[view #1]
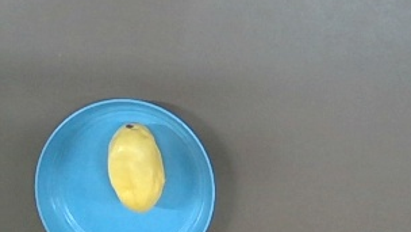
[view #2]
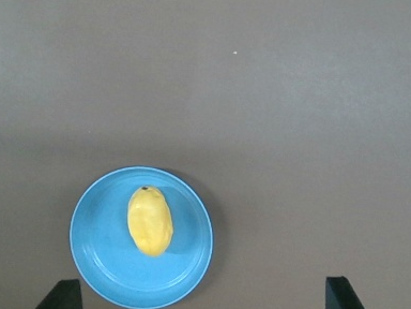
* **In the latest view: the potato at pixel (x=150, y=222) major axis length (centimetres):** 8.8
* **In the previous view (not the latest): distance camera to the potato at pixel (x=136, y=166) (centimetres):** 51.8
